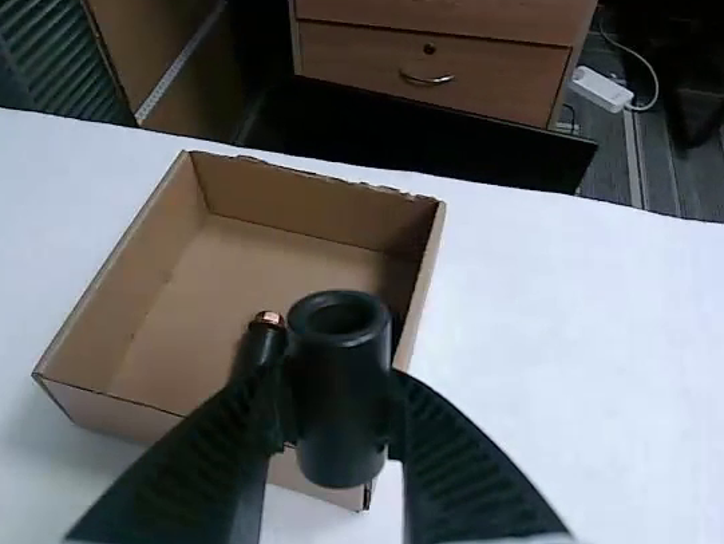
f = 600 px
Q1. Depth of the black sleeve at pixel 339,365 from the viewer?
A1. Roughly 5 inches from the viewpoint.

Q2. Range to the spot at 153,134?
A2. The spot at 153,134 sits about 17 inches away.

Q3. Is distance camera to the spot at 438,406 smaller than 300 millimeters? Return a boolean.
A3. True

